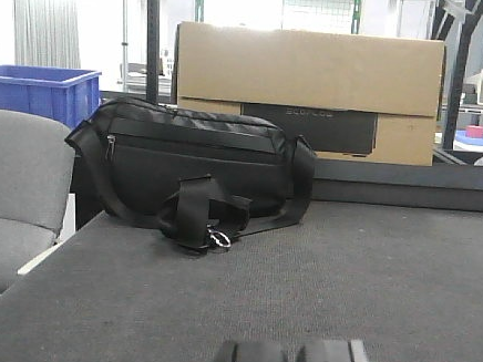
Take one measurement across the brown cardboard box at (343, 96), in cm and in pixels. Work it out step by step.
True span ≈ 45.7 cm
Edge pixels: (173, 83), (438, 104)
Span in pixels = √((438 − 173)² + (104 − 83)²) = 266 px
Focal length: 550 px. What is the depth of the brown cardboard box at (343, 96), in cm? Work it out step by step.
Depth = focal length × true span ÷ span in pixels = 550 × 45.7 ÷ 266 = 94.5 cm
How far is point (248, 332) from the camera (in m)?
0.485
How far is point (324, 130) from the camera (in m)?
0.944
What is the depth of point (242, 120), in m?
0.825
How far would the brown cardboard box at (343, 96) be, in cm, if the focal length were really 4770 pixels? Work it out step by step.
Depth = focal length × true span ÷ span in pixels = 4770 × 45.7 ÷ 266 = 819.5 cm
